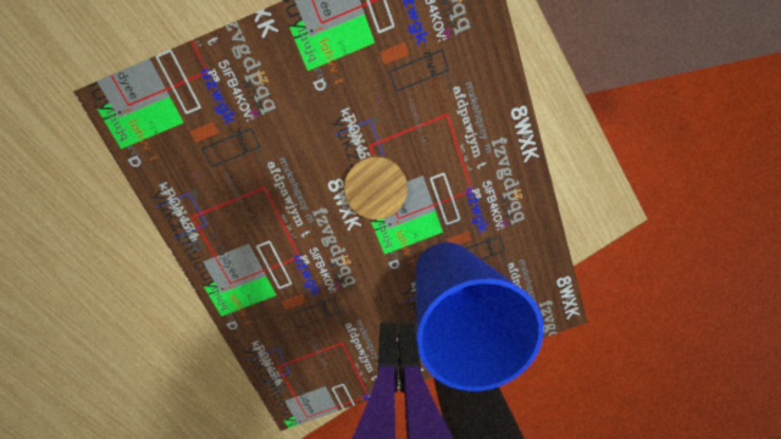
fingertip distance (the cylinder)	12.2 cm.
Euclidean distance to the cup from fingertips	12.5 cm.
the spot at pixel [98, 321] left-right relation to gripper	Left.
the spot at pixel [98, 321] z distance from camera	29.2 cm.
gripper line-up move for the spot at pixel [84, 426]	31.4 cm to the left and 19.2 cm down.
finger alignment to the spot at pixel [321, 209]	6.3 cm to the left and 3.2 cm up.
fingertip plane to the spot at pixel [84, 426]	12.4 cm.
